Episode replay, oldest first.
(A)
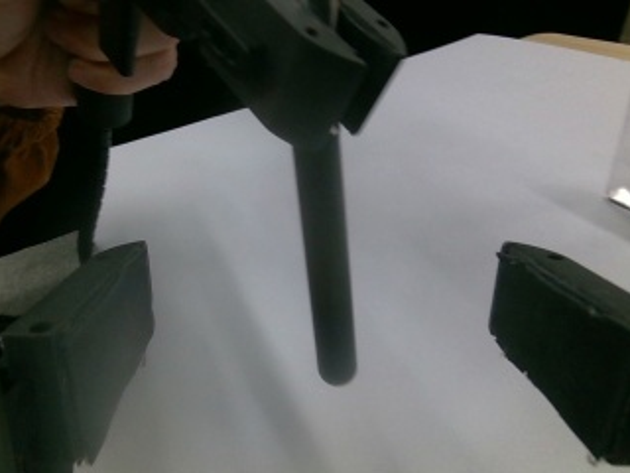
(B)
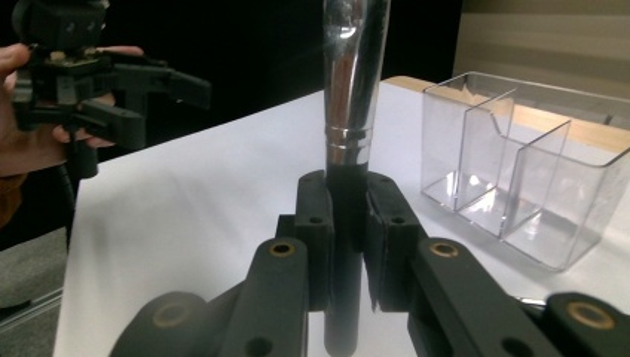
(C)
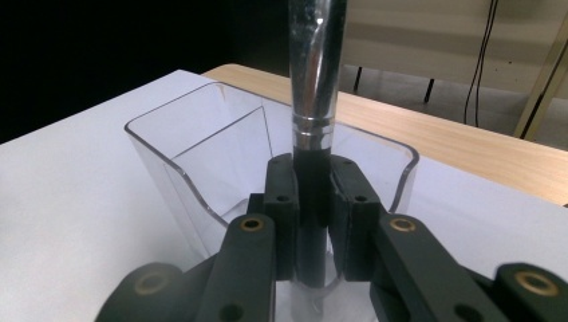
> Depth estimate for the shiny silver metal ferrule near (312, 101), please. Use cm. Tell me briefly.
The shiny silver metal ferrule near (312, 101) sits about 7.9 cm away.
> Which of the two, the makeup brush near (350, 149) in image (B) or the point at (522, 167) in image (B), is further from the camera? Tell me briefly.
Farther: the point at (522, 167) in image (B)
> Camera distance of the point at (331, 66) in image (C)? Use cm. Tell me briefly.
It's 7.5 cm away.
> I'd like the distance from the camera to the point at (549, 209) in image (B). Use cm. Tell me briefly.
About 20.0 cm from the camera.
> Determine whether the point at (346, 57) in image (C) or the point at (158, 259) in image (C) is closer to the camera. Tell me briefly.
Going with the point at (158, 259) in image (C).
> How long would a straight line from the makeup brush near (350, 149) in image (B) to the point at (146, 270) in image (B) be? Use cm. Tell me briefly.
Close to 26.6 cm.
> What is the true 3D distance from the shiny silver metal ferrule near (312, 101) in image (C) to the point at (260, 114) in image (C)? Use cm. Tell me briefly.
Approximately 7.7 cm.
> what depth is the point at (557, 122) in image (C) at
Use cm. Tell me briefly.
Roughly 128.3 cm.
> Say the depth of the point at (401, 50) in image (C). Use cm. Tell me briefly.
About 127.1 cm from the camera.
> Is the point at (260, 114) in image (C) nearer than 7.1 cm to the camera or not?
no
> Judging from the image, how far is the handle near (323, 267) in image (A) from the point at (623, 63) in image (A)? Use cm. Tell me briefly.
approx 44.5 cm
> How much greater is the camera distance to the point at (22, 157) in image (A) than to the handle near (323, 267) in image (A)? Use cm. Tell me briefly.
Looks like 9.7 cm.
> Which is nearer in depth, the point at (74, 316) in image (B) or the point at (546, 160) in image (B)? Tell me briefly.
It looks like the point at (546, 160) in image (B) is nearer.
